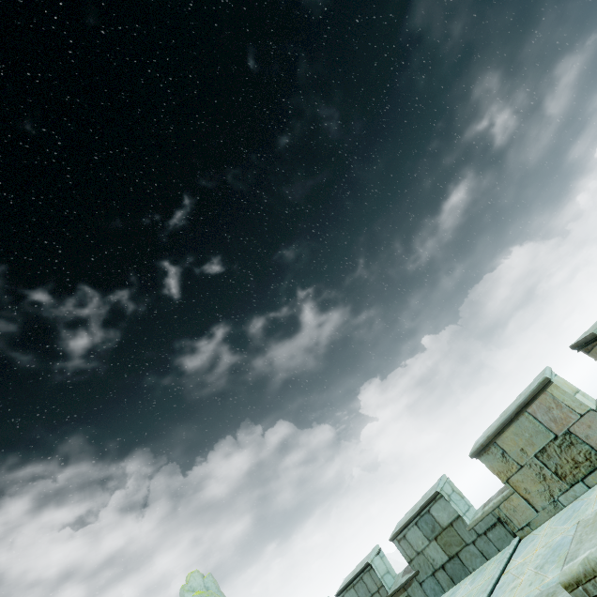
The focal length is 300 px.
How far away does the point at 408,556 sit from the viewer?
24.7 feet

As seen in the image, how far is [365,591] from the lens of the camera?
8.57 meters

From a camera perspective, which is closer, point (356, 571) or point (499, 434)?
point (499, 434)

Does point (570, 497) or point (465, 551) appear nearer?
point (570, 497)

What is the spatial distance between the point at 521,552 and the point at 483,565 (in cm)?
146

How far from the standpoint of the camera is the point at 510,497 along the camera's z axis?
5.88 m

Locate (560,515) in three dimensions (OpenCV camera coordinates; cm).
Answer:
(444, 369, 510)

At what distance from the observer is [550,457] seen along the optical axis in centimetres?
540

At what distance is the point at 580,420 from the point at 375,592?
7.39 m

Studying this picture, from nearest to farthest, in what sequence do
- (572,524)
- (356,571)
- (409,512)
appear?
(572,524)
(409,512)
(356,571)

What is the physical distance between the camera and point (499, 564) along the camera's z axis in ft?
17.2

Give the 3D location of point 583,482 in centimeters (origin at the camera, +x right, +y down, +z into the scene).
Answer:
(480, 312, 507)

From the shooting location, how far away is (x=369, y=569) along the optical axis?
8465 mm

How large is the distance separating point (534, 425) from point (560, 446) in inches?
17.4

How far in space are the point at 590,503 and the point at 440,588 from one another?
4.49 meters

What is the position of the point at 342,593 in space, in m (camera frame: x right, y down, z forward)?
(1.35, 9.13, 9.26)

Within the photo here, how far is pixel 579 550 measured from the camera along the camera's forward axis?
7.84 feet

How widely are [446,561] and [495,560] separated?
1461mm

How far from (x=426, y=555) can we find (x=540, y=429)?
14.1 feet

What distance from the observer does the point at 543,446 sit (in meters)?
5.48

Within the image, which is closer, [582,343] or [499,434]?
[582,343]

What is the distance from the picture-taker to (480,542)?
247 inches

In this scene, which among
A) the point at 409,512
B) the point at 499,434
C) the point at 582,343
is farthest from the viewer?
the point at 409,512
